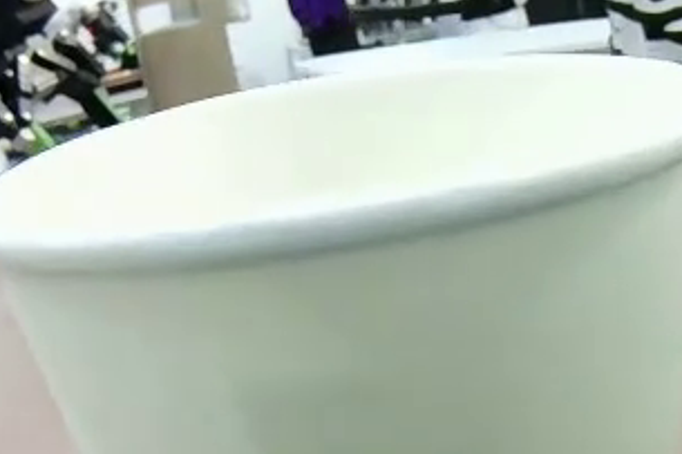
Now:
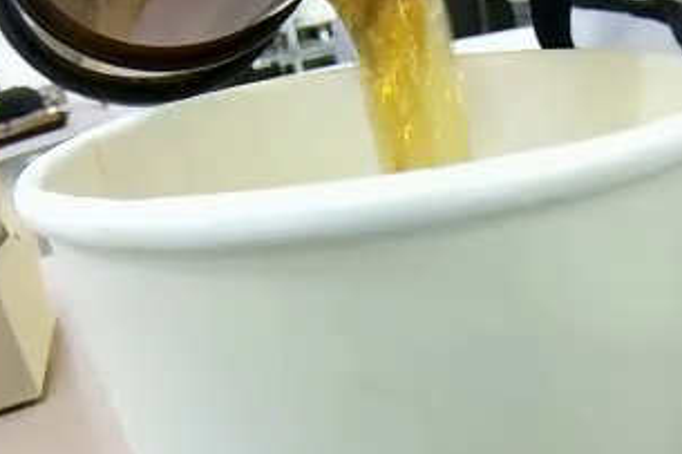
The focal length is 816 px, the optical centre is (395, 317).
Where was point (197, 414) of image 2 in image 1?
moved
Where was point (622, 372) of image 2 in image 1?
moved
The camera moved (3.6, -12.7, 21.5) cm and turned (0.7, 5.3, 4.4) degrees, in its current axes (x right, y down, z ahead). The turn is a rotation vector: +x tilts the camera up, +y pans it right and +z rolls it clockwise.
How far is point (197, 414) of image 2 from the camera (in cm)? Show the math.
Match in image 1: it moved, so can't triangulate
Depth by eye ≈ 6.9 cm
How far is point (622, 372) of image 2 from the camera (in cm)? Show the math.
Match in image 1: it moved, so can't triangulate
Depth by eye ≈ 6.9 cm
